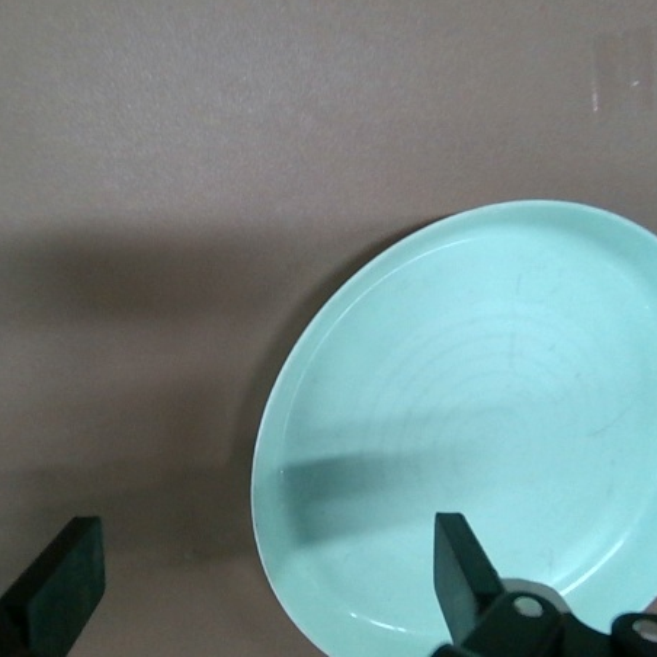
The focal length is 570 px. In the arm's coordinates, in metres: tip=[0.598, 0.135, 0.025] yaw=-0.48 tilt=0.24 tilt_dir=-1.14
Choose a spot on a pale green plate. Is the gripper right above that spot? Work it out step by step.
Pale green plate: at (524, 372)
Going straight down, the gripper lands at: (260, 492)
Gap right in the image ≈ 0.097 m
Gap up in the image ≈ 0.030 m
Image right, in the arm's axes = (cos(yaw), sin(yaw)) = (cos(-0.48), sin(-0.48)) = (0.887, -0.462)
Image up, in the arm's axes = (-sin(yaw), cos(yaw)) = (0.462, 0.887)
Move = gap right · image right + gap up · image up = 0.097 · (0.887, -0.462) + 0.030 · (0.462, 0.887) = (0.100, -0.018) m
Target = tip + move = (0.598, 0.135) + (0.100, -0.018) = (0.698, 0.117) m
Length of the move = √(0.100² + (-0.018)²) = 0.102 m
Lined up (within 0.02 m)? 0.102 ≥ 0.02, so no
